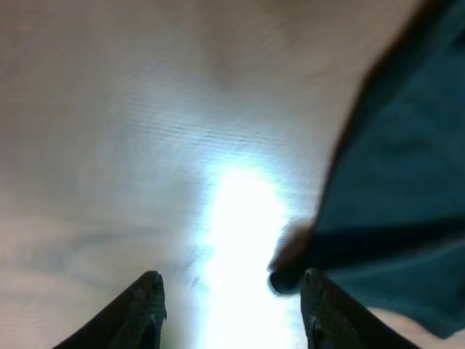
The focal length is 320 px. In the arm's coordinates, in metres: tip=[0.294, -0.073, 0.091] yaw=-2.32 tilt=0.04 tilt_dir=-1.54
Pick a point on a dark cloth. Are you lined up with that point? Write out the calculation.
Dark cloth: at (425, 243)
Spot straight below the gripper: (227, 159)
Error right in the picture ≈ 0.138 m
Error up in the picture ≈ -0.063 m
Picture right, in the arm's axes = (cos(yaw), sin(yaw)) = (cos(-2.32), sin(-2.32)) = (-0.681, -0.732)
Picture up, in the arm's axes = (-sin(yaw), cos(yaw)) = (0.732, -0.681)
Move = error right × picture right + error up × picture up = 0.138 × (-0.681, -0.732) + (-0.063) × (0.732, -0.681) = (-0.140, -0.058) m
Goal = tip + move = (0.294, -0.073) + (-0.140, -0.058) = (0.154, -0.131) m
Length of the move = √((-0.140)² + (-0.058)²) = 0.152 m
Lined up (within 0.02 m)? 0.152 ≥ 0.02, so no
